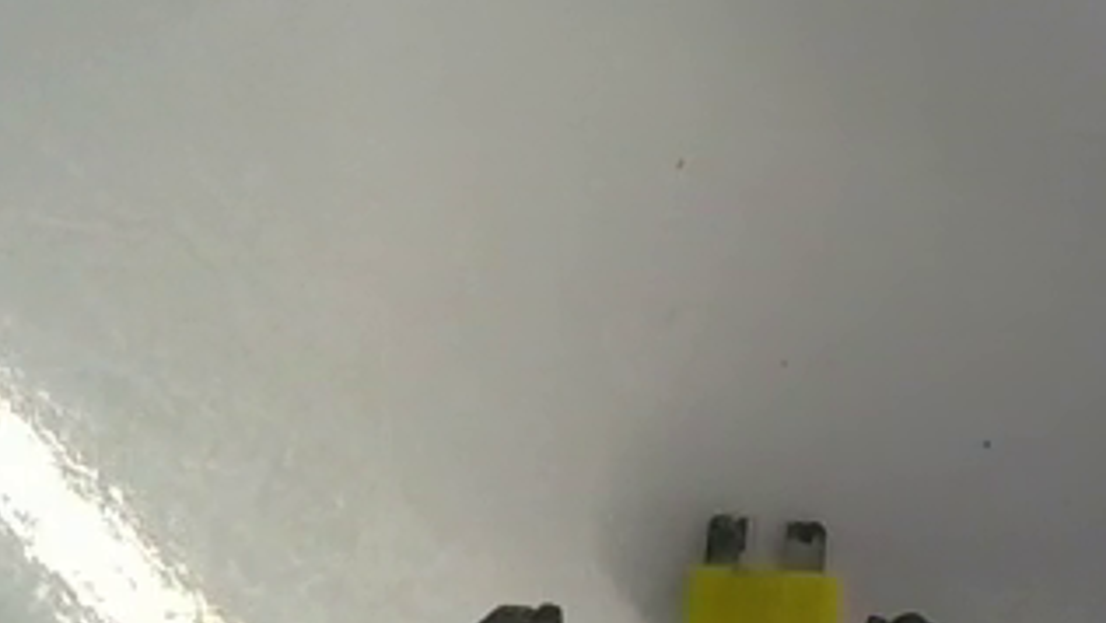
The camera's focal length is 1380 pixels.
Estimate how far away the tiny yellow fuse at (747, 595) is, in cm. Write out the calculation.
Real size ~ 1.9 cm
Edge pixels: (686, 590), (840, 603)
Size in pixels = sqrt((840 - 686)**2 + (603 - 590)**2) = 155 px
Distance from the camera = focal length * real size / size in pixels = 1380 * 1.9 / 155 = 16.9 cm
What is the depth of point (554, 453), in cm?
16.7
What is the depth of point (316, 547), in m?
0.169
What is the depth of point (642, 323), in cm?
16.4
